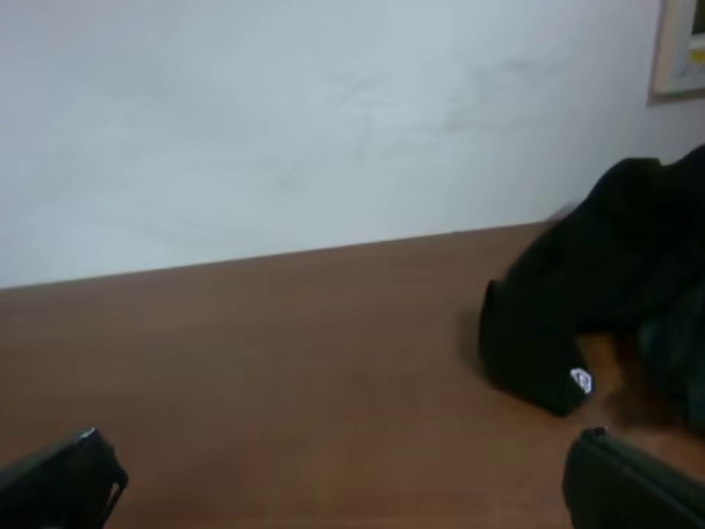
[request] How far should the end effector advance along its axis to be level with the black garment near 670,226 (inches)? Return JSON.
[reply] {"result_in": 12.0}
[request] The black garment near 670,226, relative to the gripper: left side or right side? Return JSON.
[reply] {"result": "right"}
